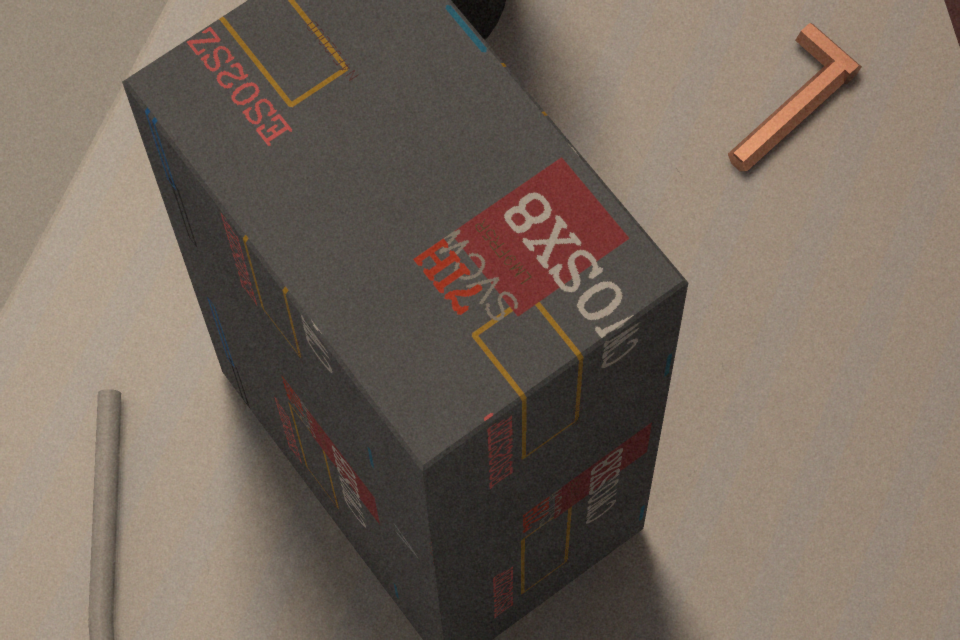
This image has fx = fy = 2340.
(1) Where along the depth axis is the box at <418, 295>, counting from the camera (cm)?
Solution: 45.0 cm
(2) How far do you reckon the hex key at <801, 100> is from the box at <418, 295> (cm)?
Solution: 23.0 cm
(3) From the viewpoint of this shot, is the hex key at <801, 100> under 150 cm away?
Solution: yes
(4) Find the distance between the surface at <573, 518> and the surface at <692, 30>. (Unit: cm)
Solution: 17.7 cm
